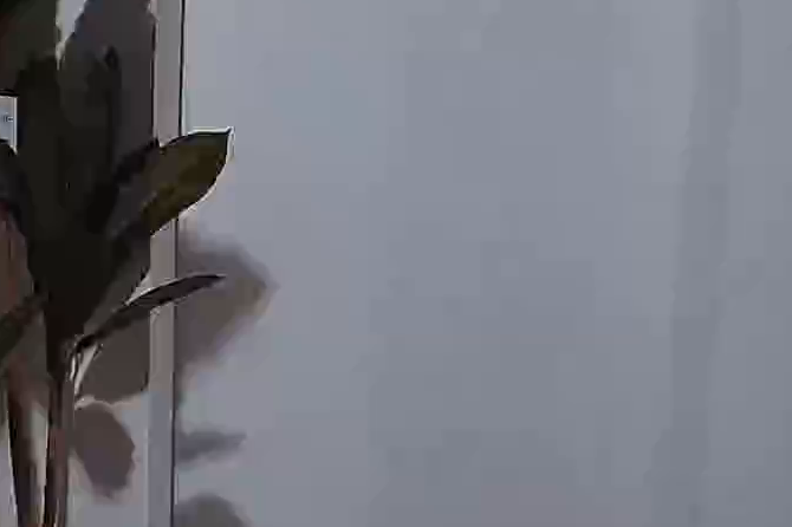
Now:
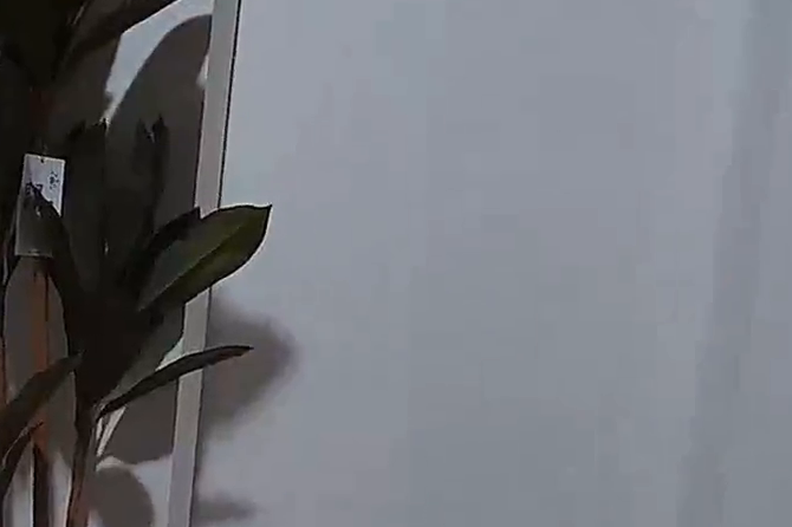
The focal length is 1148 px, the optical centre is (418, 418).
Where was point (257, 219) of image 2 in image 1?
[216, 145]
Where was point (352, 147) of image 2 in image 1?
[311, 67]
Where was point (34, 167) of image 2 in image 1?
out of view
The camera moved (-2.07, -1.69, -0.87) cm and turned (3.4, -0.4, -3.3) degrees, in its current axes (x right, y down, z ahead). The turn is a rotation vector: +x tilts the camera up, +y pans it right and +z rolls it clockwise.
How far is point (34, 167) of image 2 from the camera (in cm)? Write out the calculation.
Same point in image 1: out of view, so can't triangulate
Depth by eye: about 140.5 cm
